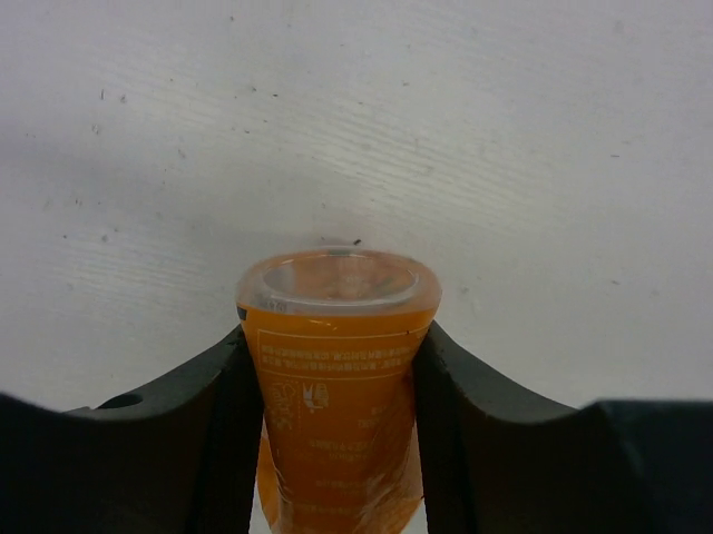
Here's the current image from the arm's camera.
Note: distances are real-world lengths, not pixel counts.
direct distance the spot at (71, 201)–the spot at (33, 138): 3 cm
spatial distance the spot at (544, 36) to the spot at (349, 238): 12 cm
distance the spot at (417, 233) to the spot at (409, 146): 4 cm
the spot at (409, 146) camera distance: 19 cm
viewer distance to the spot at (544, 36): 19 cm
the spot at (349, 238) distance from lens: 20 cm
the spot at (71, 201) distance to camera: 18 cm
